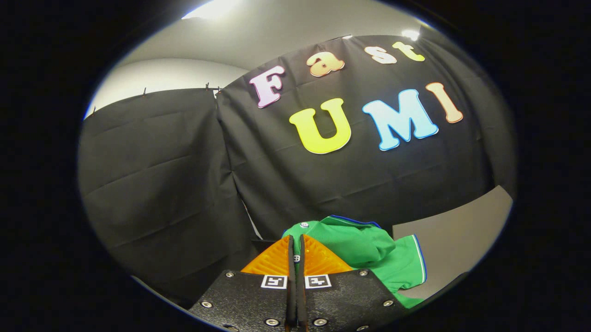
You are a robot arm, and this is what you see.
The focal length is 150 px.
[request] The surface at <239, 218> or the surface at <360, 120>: which one is farther away from the camera?
[reply] the surface at <239, 218>
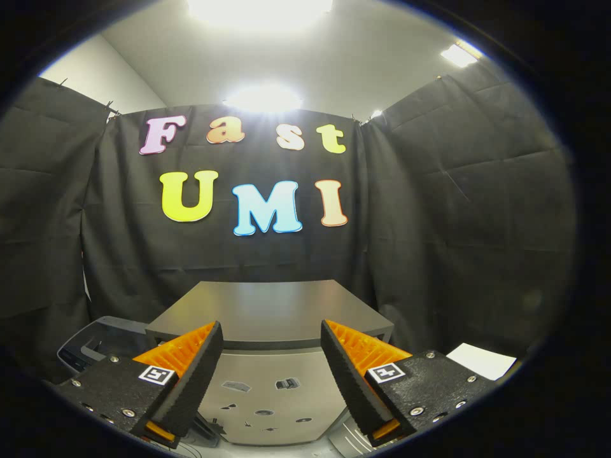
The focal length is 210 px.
[request] The surface at <235, 307> or the surface at <244, 172>: which one is farther away from the camera?
[reply] the surface at <244, 172>
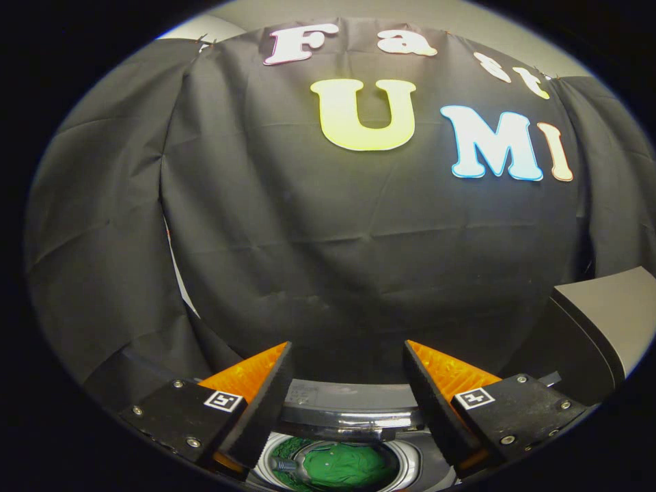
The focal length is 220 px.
[request] The surface at <389, 339> or the surface at <229, 168>: which one is farther away from the camera?
[reply] the surface at <389, 339>
